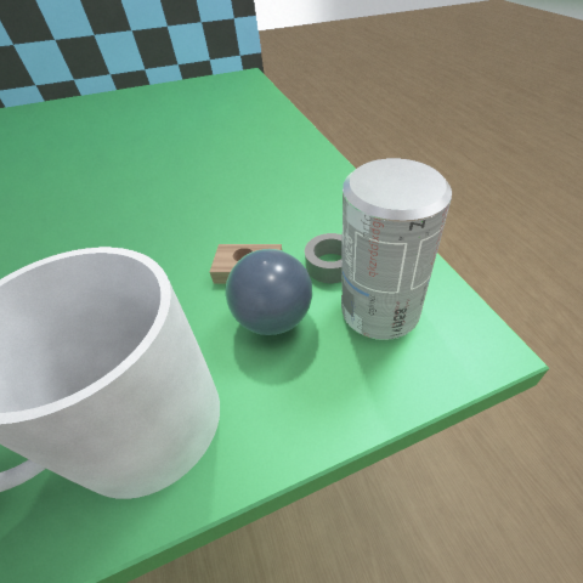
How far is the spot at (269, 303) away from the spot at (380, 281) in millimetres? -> Around 77 mm.
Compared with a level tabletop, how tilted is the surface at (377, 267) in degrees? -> Around 90 deg.
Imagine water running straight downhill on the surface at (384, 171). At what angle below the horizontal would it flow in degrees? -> Around 0 deg.
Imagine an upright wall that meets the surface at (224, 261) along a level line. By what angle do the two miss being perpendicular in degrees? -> Around 0 deg.
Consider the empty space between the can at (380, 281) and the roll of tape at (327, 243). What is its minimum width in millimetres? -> Around 13 mm.
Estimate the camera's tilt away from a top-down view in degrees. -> Around 43 deg.
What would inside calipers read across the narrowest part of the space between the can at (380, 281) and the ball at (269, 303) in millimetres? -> Around 23 mm.
